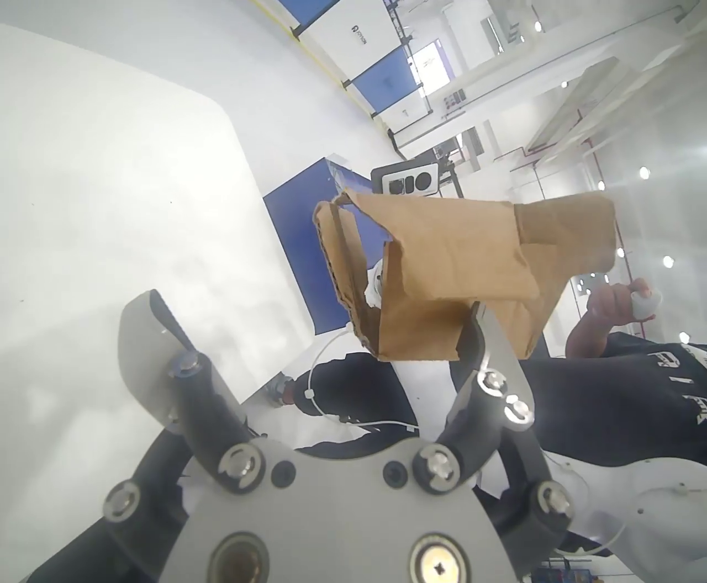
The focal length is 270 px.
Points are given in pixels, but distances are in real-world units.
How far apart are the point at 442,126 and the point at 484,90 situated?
91.0cm

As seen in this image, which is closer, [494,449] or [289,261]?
[494,449]

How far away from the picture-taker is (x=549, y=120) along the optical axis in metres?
5.433

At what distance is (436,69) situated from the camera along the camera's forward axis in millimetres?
4880

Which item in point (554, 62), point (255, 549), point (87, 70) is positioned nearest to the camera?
point (255, 549)

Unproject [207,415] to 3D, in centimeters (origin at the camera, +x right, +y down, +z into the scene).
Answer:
(-3.6, 3.3, 6.9)

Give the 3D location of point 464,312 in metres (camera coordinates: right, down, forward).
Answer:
(0.059, 0.010, 0.127)

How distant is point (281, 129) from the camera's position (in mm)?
2200

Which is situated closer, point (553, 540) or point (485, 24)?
point (553, 540)

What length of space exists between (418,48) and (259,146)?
497.1 centimetres

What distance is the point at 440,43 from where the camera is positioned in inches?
182.90

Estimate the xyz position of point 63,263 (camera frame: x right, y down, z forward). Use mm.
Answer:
(-316, -32, 277)

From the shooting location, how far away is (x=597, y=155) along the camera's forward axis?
5186mm

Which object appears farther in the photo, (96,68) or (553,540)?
(96,68)

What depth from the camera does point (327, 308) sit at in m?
0.650

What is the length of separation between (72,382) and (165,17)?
228.0cm

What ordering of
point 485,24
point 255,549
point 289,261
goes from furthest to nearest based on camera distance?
point 485,24
point 289,261
point 255,549

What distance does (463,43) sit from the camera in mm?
4609

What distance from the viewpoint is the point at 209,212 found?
0.477 metres

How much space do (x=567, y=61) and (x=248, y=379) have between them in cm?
634.2

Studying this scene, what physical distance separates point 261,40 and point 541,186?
6.709 meters

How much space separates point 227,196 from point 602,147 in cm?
770.6

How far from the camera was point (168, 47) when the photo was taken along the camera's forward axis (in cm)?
141.1
